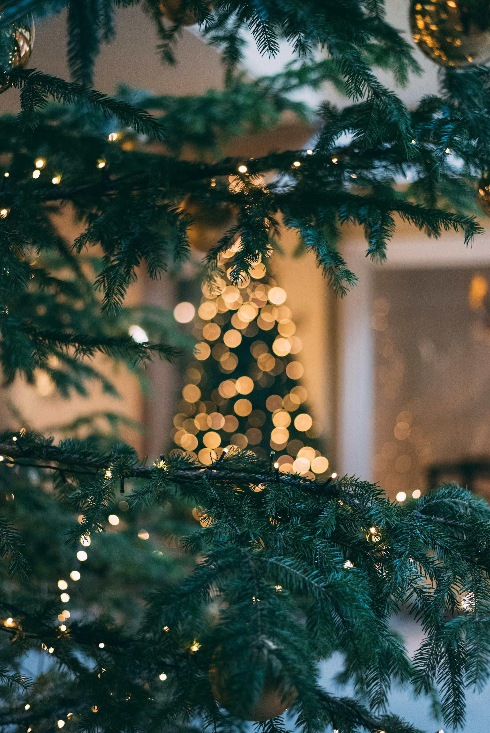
> what depth is the shiny gold bauble at (259, 706) at
0.778 meters
> Determine the length of the shiny gold bauble at (259, 706).
0.075 meters
